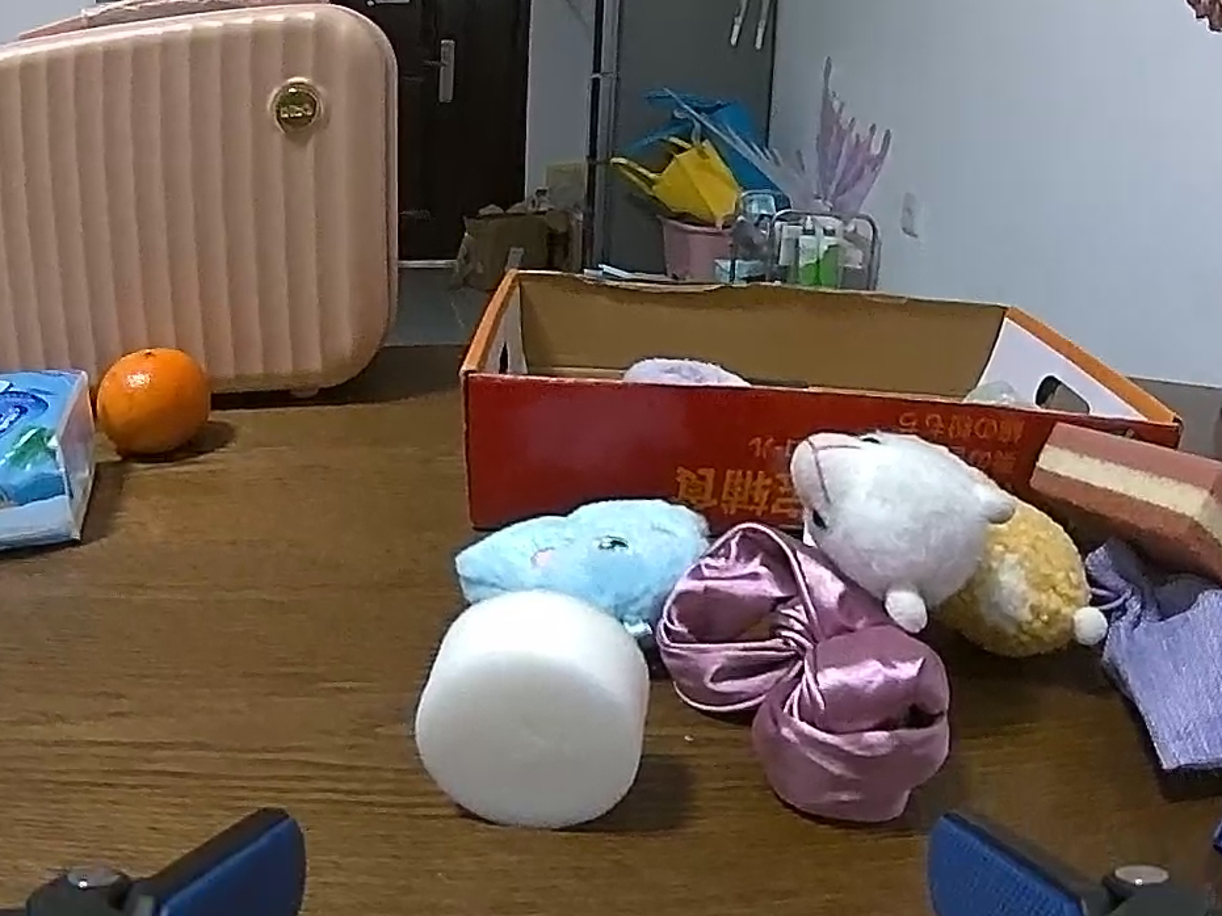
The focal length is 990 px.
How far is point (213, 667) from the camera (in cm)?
32.3
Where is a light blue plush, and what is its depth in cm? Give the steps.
Pixel: (587, 547)
Endpoints: (487, 534), (680, 577)
Apparent size = sqrt((680 - 487)^2 + (577 - 534)^2) = 198 px
Real size ≈ 7.1 cm
Depth = focal length * real size / apparent size = 990 * 7.1 / 198 = 35.5 cm
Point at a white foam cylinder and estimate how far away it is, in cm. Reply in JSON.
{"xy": [534, 711], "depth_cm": 24.5}
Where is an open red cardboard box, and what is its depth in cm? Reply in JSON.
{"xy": [600, 449], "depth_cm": 40.3}
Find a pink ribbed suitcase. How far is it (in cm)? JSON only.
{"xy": [154, 187], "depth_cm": 47.9}
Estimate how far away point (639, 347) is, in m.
0.609
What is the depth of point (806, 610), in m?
0.291
